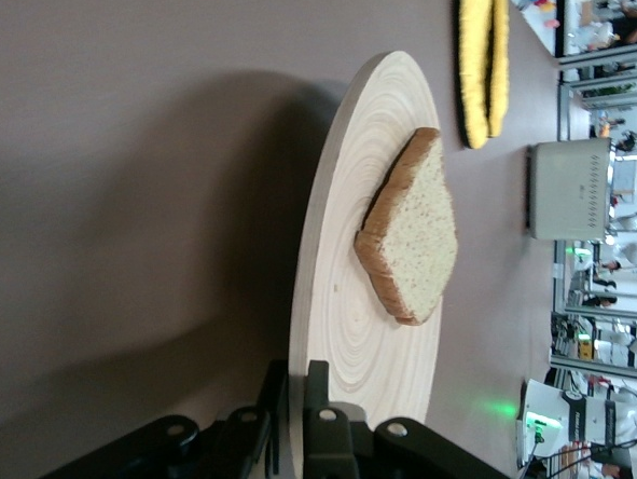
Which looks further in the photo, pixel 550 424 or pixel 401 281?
pixel 550 424

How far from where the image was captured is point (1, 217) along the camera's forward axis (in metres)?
0.139

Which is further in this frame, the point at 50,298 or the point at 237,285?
the point at 237,285

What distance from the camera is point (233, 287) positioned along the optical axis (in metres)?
0.226

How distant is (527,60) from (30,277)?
1.150 meters

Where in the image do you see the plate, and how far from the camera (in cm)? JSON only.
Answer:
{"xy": [337, 272], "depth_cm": 21.0}

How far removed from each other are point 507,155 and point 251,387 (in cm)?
76.8

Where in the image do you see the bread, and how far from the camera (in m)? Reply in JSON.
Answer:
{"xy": [415, 233], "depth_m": 0.270}

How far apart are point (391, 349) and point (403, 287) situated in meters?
0.051

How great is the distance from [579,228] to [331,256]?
101.7 centimetres

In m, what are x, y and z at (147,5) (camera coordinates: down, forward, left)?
(-0.100, 0.180, 0.074)

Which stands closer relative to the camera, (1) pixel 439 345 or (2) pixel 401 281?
(2) pixel 401 281

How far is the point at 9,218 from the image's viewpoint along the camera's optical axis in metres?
0.141

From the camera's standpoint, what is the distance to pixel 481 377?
0.703 meters

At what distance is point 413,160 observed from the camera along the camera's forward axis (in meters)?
0.262

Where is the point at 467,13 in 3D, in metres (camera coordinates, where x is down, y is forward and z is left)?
(-0.278, 0.511, -0.183)

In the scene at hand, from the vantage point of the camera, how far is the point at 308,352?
147 mm

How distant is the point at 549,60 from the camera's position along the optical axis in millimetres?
1337

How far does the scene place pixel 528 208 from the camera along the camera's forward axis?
1.074 metres
